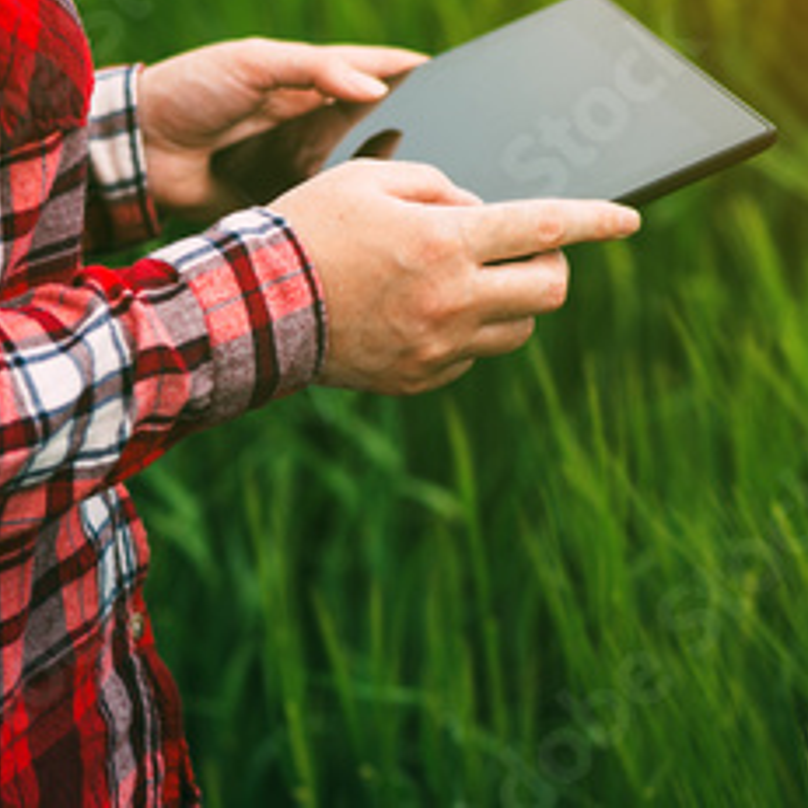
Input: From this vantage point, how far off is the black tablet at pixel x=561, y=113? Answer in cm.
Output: The depth is 119.5 cm.
